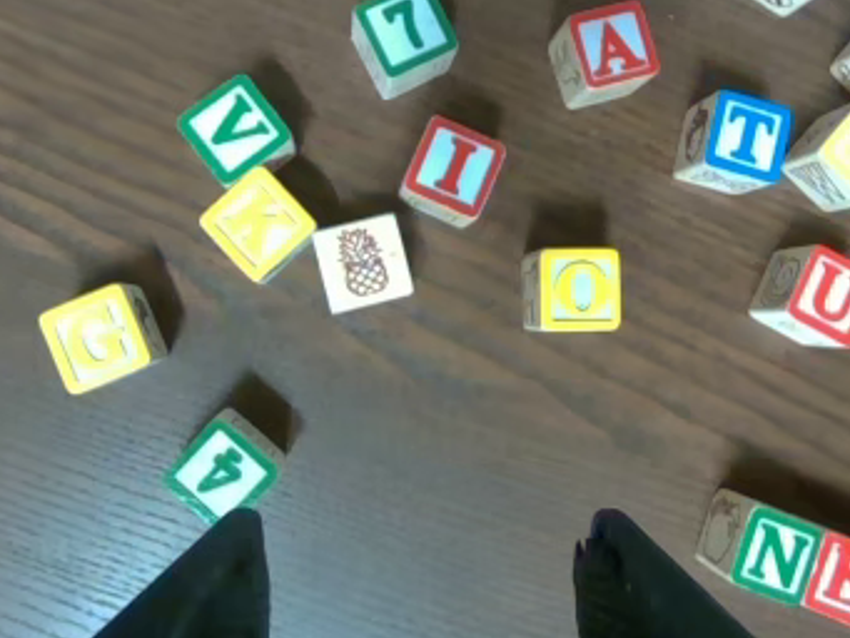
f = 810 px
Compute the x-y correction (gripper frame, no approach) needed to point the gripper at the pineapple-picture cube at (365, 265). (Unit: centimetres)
It's 1.8cm left and 5.2cm down in the gripper's frame.

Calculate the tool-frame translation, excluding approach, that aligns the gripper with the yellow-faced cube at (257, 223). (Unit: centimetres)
The in-plane displacement from the gripper axis to the yellow-faced cube at (257, 223) amounts to 5.5cm left and 3.8cm down.

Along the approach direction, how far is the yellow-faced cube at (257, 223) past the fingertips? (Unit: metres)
Roughly 0.191m.

